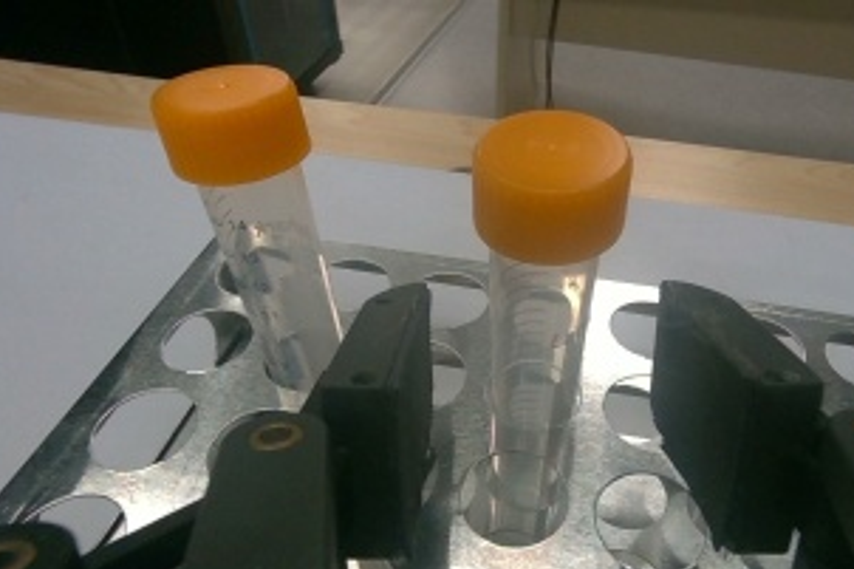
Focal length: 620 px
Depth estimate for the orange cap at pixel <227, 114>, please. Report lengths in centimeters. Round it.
8 cm.

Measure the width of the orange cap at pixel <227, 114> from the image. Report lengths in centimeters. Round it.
2 cm.

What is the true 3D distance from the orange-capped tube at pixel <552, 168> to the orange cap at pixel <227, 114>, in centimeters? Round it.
5 cm.

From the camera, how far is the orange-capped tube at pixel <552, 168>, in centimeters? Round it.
8 cm.

